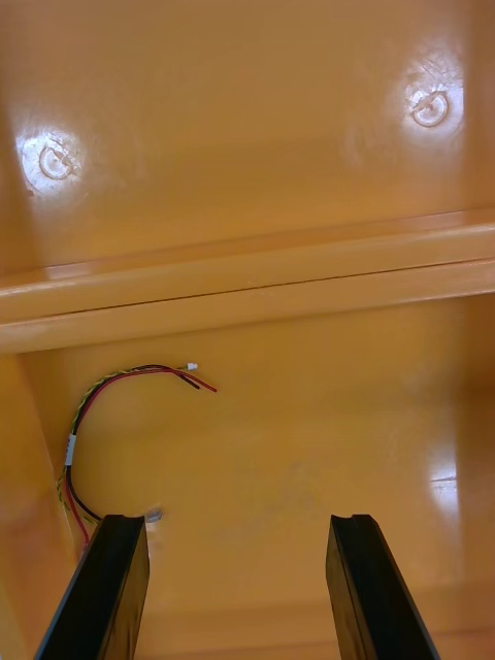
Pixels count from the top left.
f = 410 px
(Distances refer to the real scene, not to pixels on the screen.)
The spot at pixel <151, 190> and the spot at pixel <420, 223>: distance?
~14.7 centimeters
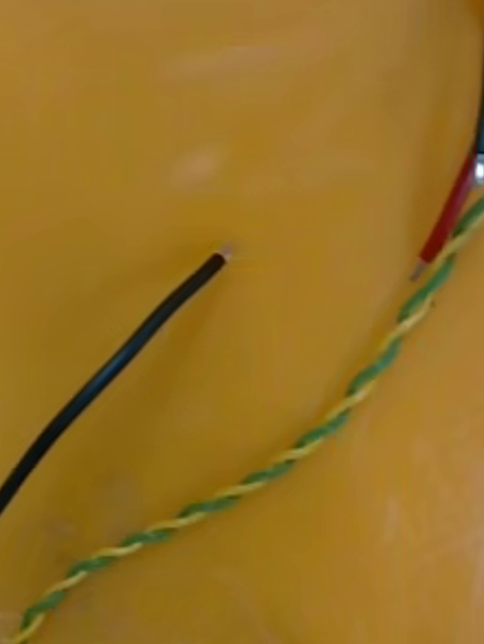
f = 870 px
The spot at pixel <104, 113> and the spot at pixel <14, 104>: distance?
~1.1 centimeters
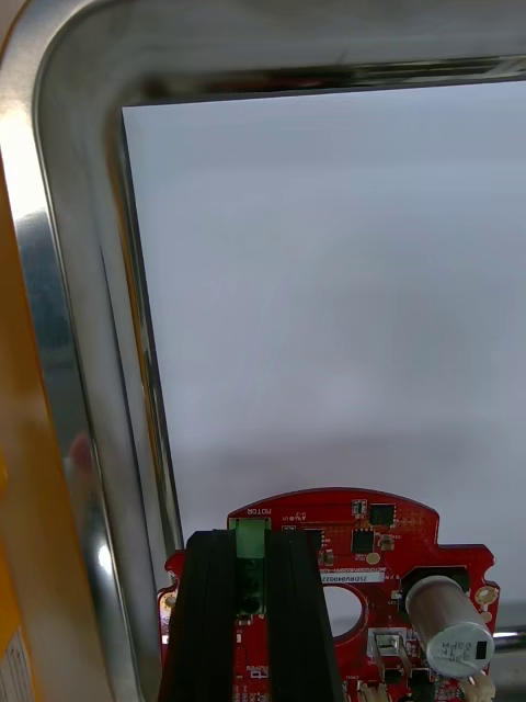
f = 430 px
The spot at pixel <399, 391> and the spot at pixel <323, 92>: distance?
~10.1 centimeters
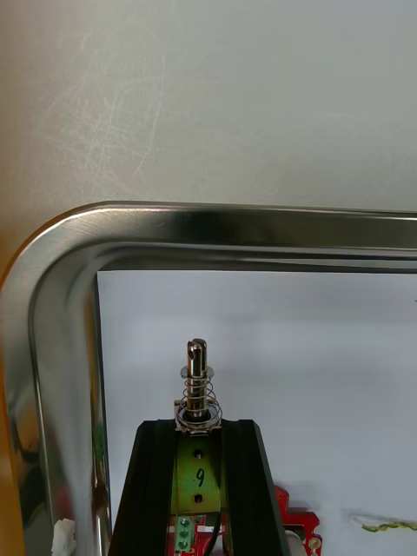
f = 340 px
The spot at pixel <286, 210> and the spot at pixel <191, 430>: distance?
~6.8 centimeters
